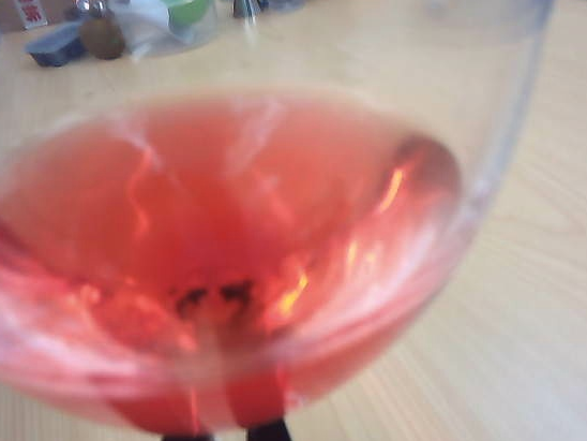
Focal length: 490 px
Between pixel (507, 417) and pixel (23, 413), the one more in the foreground is pixel (507, 417).
In the comparison between pixel (100, 424) and pixel (532, 262), the closer to the camera is pixel (100, 424).
Pixel (532, 262) and pixel (533, 283) are 1.8 cm apart.
Between pixel (500, 211) and pixel (533, 283), the one closer to the camera is pixel (533, 283).
